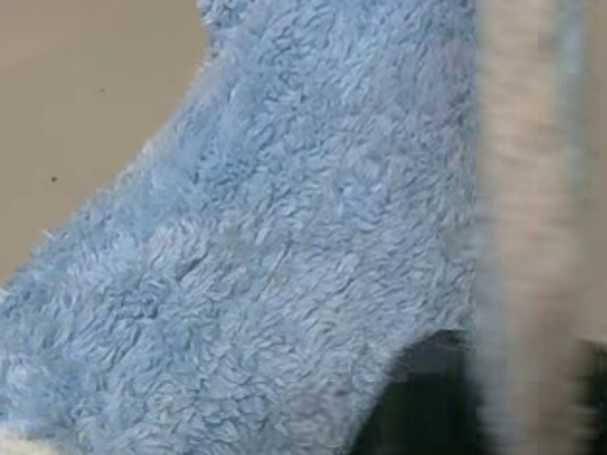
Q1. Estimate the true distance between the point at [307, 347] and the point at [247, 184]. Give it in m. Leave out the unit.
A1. 0.031

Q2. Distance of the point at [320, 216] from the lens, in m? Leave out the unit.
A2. 0.114

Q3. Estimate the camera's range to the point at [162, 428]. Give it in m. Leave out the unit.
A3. 0.100

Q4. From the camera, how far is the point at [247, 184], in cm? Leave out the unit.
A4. 12.0

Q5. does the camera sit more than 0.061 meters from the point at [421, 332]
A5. Yep.

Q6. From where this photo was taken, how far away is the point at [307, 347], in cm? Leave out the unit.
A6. 10.2

